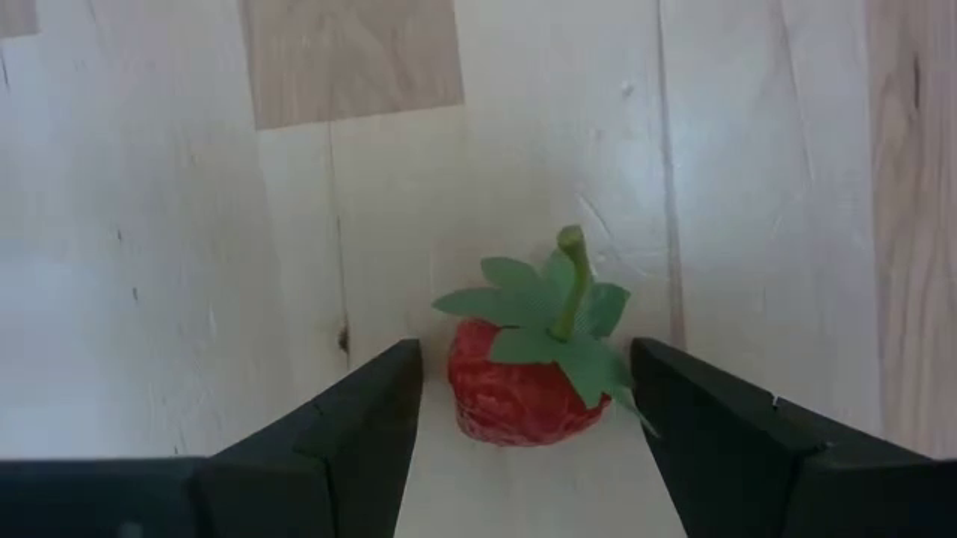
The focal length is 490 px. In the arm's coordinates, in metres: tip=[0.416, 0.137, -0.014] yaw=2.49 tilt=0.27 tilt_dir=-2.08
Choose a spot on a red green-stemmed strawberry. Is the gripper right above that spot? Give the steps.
Red green-stemmed strawberry: at (527, 380)
Going straight down, the gripper lands at: (526, 354)
Offset right in the image ≈ 0.000 m
Offset up in the image ≈ -0.001 m
Image right, in the arm's axes = (cos(yaw), sin(yaw)) = (cos(2.49), sin(2.49)) = (-0.795, 0.606)
Image up, in the arm's axes = (-sin(yaw), cos(yaw)) = (-0.606, -0.795)
Move = offset right × image right + offset up × image up = 0.000 × (-0.795, 0.606) + (-0.001) × (-0.606, -0.795) = (0.001, 0.001) m
Goal = tip + move = (0.416, 0.137) + (0.001, 0.001) = (0.417, 0.138) m
Distance to move = √(0.001² + 0.001²) = 0.001 m
Lined up (within 0.02 m)? 0.001 < 0.02, so yes
